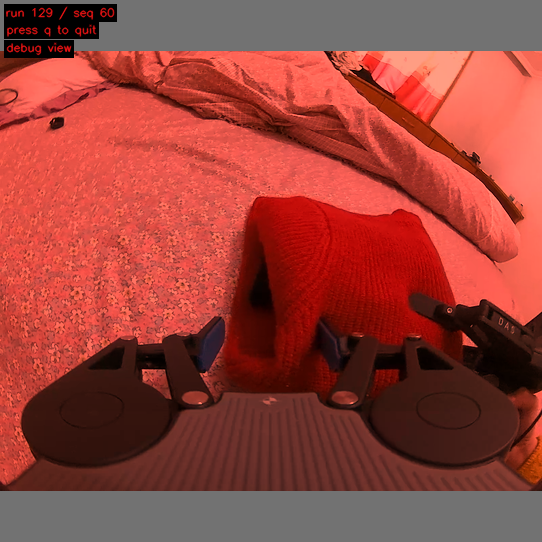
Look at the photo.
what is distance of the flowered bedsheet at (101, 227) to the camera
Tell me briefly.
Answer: Close to 8.0 in.
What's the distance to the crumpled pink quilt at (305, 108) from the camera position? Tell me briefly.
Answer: It's roughly 19.1 in from the lens.
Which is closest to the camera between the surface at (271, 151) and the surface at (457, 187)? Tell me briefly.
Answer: The surface at (271, 151) is closer.
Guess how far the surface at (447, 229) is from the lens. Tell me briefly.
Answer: Somewhere near 24.7 in.
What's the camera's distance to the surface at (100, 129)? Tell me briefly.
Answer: Estimated at 12.4 in.
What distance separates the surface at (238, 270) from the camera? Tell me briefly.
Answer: Depth: 9.3 in.
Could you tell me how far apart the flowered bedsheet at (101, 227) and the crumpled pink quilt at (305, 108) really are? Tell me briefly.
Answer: Estimated: 19.0 in.
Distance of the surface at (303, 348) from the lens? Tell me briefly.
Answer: Roughly 5.3 in.
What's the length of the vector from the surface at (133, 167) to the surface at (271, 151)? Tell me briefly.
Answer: ~11.1 in
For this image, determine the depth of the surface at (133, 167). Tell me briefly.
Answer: It's roughly 11.0 in from the lens.
